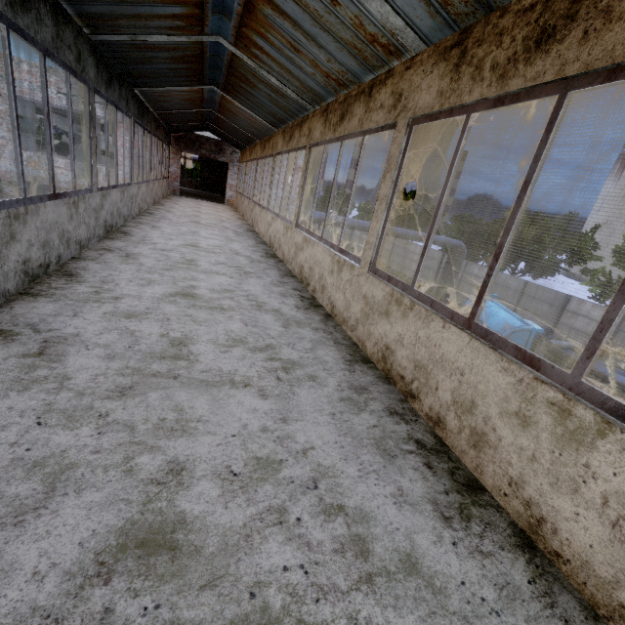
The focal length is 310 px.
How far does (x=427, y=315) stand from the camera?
2.57 metres

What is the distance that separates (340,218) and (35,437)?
1758 cm

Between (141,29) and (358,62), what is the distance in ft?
10.7

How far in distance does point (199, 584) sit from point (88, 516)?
58cm

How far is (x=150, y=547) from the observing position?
1.29 m

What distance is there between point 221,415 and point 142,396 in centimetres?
55

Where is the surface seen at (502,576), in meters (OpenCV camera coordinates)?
(0.90, 1.25, 1.48)

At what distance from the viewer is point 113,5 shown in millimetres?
3719

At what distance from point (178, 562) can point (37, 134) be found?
52.8 metres

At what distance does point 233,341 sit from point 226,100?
8.04m

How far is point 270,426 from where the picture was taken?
2.09 m

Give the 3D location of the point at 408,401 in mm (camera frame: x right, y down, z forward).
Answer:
(833, 774, 2707)

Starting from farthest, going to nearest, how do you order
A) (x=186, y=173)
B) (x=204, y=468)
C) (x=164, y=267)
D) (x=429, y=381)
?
(x=186, y=173), (x=164, y=267), (x=429, y=381), (x=204, y=468)

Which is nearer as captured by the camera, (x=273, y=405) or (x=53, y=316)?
(x=273, y=405)

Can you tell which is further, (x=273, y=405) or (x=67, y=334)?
(x=67, y=334)

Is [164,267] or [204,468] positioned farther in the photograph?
[164,267]

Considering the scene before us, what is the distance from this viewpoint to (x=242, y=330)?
3.34 metres

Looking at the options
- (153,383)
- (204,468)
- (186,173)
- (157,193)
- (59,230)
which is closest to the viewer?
(204,468)

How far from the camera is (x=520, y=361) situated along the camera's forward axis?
189 cm

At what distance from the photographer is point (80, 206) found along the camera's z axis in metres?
4.57

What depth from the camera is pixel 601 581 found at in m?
1.41

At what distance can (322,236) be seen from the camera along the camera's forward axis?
4.95m

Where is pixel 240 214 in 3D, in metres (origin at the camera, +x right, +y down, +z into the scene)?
(-3.37, -4.61, 14.68)
